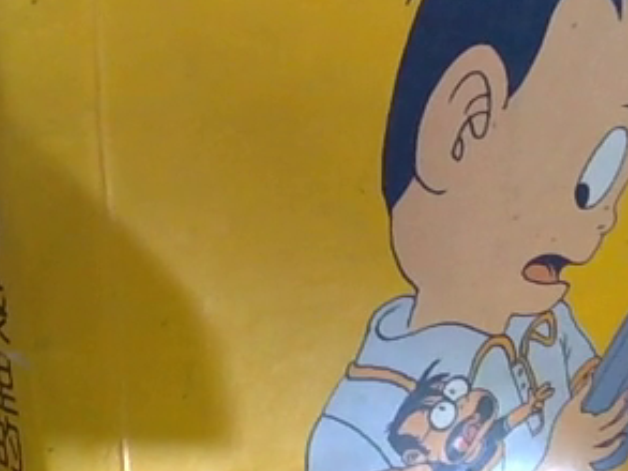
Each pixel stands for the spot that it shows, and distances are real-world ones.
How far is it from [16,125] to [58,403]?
0.027 m

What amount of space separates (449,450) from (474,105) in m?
0.043

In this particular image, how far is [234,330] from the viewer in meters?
0.086

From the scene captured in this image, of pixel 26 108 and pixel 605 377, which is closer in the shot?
pixel 26 108

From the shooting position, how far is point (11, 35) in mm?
65

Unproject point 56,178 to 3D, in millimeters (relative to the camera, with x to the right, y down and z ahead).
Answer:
(-22, -5, 71)

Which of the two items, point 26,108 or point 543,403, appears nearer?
point 26,108

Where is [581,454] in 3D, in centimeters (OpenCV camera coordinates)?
(3.8, 3.1, 12.7)

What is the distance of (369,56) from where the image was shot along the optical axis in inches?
3.42

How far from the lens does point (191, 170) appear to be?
7.8 cm

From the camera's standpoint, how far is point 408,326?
0.326 feet

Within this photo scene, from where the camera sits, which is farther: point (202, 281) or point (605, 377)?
point (605, 377)

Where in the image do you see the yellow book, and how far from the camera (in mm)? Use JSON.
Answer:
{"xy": [223, 24], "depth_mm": 76}

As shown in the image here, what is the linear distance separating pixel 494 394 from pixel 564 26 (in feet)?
0.151

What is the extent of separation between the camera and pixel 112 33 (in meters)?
0.070

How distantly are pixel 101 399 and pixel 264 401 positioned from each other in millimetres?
19

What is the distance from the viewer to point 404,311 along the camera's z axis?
9.8 centimetres

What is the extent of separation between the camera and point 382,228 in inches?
3.69
